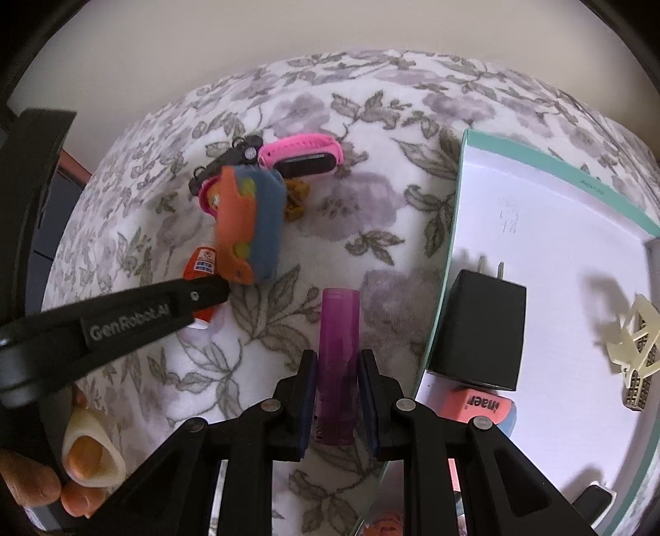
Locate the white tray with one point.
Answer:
[557,256]

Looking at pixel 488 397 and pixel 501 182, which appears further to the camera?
pixel 501 182

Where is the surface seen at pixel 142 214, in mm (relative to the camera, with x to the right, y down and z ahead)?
(-221, -88, 223)

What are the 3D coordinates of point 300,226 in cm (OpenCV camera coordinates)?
(-2.3, -4.3, 16.7)

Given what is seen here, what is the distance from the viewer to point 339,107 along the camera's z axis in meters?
0.194

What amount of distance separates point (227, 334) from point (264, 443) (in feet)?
0.360

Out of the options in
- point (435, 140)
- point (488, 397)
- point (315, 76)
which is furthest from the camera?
point (315, 76)

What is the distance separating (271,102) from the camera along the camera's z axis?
0.697 feet

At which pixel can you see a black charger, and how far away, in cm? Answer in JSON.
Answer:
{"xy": [478, 330], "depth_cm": 9.7}

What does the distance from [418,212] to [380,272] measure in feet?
0.156

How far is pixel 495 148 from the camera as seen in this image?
0.417 ft

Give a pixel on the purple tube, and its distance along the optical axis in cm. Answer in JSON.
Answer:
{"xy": [339, 342], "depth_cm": 11.9}

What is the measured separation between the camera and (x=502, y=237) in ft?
0.426

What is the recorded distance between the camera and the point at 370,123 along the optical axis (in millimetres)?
181

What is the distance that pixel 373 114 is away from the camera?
18.3 centimetres

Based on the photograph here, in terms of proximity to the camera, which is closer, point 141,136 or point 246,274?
point 246,274

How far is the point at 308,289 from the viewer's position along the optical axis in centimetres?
15.4

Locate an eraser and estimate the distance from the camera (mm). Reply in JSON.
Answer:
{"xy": [482, 406], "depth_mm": 92}

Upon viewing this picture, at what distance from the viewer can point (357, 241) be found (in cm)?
15.4

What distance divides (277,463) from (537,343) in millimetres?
169

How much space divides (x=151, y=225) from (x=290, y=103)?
0.195m
